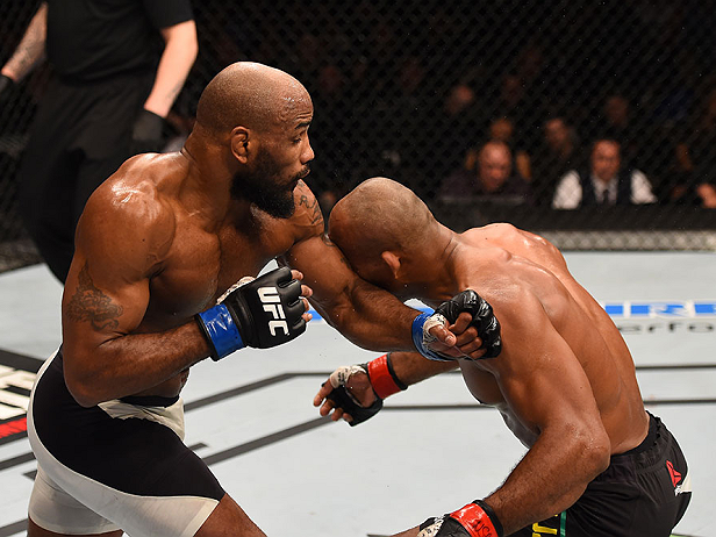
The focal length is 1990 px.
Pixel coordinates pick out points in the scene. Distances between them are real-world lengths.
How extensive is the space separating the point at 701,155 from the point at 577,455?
24.3 feet

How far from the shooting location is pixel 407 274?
4262 millimetres

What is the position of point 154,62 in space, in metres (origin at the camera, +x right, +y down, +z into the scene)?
(-0.73, -0.74, 7.15)

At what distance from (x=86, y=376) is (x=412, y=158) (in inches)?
305

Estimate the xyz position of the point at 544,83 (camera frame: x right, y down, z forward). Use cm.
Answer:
(101, -100, 1078)

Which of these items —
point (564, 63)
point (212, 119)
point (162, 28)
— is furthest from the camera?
point (564, 63)

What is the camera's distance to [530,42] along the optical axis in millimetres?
10681

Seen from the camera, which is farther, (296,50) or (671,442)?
(296,50)

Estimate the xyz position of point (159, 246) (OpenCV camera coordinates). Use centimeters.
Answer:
(-35, -4, 348)

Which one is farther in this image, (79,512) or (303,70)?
(303,70)

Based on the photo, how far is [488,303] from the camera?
3.62 meters

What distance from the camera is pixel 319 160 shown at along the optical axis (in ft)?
36.8

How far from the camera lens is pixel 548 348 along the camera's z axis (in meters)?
3.60

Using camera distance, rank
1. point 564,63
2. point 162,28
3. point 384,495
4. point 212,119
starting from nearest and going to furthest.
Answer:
point 212,119, point 384,495, point 162,28, point 564,63

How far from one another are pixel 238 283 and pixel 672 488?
948 mm

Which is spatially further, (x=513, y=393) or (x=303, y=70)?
(x=303, y=70)

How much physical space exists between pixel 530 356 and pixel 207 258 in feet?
2.05

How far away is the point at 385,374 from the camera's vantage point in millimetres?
4567

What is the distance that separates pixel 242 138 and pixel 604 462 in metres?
0.86

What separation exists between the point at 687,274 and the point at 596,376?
575 cm

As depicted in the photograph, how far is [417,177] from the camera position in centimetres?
1116

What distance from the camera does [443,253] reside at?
418cm

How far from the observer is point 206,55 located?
11.4 meters
